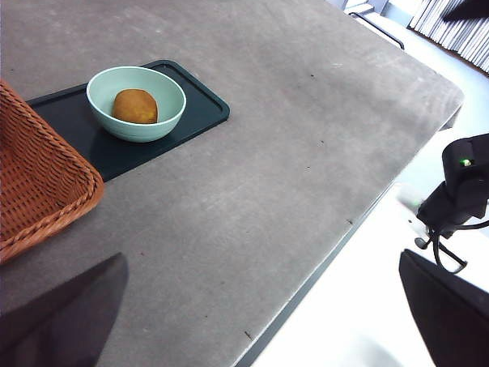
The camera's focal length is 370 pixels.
How far is it from the fingertips to the brown wicker basket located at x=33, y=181?
=> Around 385 millimeters to the brown wicker basket.
Under 230 millimeters from my fingertips to the orange-brown fruit? Write 1 for yes and 0 for no.
=> 0
Please report the left/right offset of the mint-green bowl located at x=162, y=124 from the gripper.
=> 131 millimeters left.
How much more forward travel do the fingers need to be level with the mint-green bowl?
=> Still 352 millimeters.
